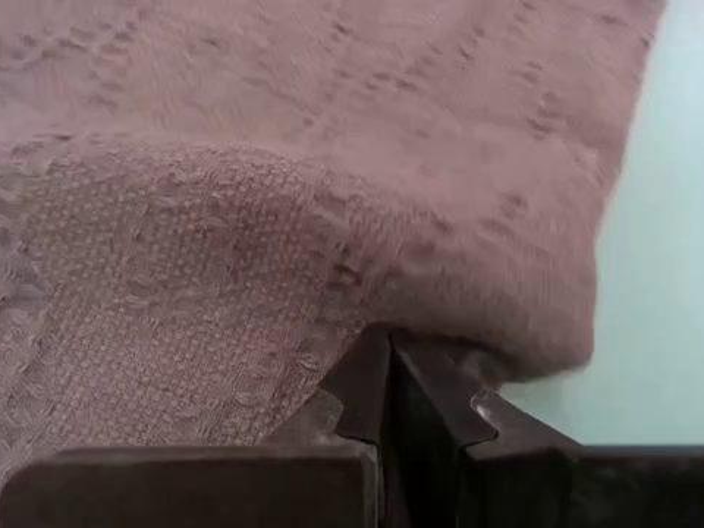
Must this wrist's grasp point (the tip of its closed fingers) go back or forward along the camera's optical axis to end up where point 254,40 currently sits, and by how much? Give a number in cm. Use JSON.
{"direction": "forward", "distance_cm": 3.0}

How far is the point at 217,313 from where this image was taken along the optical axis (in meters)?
0.111

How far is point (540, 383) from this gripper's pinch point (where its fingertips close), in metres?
0.039

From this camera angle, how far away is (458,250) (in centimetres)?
10.2

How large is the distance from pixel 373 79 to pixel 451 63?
24 mm

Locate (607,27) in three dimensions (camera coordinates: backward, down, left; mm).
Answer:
(-152, -75, -81)

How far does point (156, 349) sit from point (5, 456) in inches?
1.46

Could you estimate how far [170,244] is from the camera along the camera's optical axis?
110mm

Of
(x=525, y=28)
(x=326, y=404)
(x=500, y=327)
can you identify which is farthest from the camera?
(x=525, y=28)

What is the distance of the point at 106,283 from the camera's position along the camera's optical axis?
0.361ft

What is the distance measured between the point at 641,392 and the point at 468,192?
6.4cm

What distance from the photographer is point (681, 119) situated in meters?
0.152

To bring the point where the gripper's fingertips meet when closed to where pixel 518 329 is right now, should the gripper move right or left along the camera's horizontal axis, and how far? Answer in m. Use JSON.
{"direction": "right", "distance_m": 0.028}

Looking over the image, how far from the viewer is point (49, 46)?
13.3 cm

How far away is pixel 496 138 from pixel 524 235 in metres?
0.035

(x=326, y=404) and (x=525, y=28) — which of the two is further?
(x=525, y=28)

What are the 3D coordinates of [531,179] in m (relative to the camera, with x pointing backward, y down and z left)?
(-0.120, -0.021, -0.045)

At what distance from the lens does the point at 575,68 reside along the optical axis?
0.143m

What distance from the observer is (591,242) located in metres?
0.114

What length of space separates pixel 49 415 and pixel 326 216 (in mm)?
75

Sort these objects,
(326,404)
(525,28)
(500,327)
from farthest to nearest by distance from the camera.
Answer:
(525,28), (500,327), (326,404)

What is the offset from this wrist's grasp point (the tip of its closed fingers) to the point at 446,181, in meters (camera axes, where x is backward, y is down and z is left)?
(-0.005, -0.040, -0.015)

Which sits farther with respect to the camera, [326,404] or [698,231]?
[698,231]

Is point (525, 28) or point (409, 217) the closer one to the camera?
point (409, 217)

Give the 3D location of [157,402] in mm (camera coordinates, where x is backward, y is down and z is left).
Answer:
(-104, 31, 43)

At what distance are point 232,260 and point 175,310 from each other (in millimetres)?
18

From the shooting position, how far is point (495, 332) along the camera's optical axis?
102 millimetres
